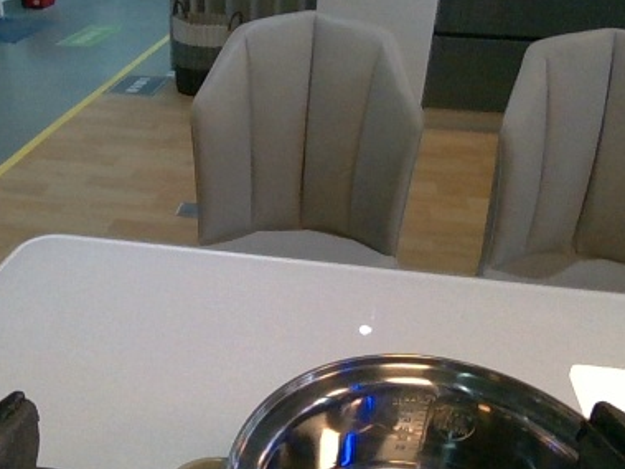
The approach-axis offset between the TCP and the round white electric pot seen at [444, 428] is 0.25 m.
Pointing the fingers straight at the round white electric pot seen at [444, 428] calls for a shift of 0.12 m right and 0.23 m down.
